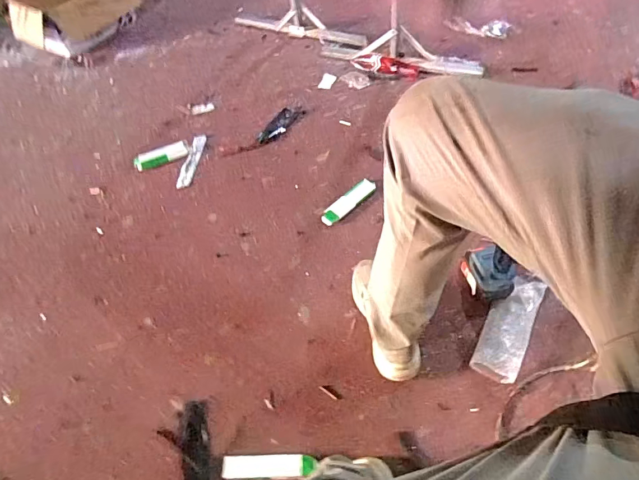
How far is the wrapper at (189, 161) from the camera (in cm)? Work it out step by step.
Opposite edges: (201, 134), (181, 189)
Real size ≈ 18.2 cm
Size in the image = √((201 − 181)² + (189 − 134)²) = 59 px
Focal length ≈ 420 px
Distance = focal length × real size ÷ size in the image = 420 × 18.2 ÷ 59 = 129.6 cm
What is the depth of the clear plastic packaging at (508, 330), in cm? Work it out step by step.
Opposite edges: (531, 278), (492, 380)
Real size ≈ 23.3 cm
Size in the image = √((531 − 492)² + (380 − 278)²) = 109 px
Distance = focal length × real size ÷ size in the image = 420 × 23.3 ÷ 109 = 89.8 cm
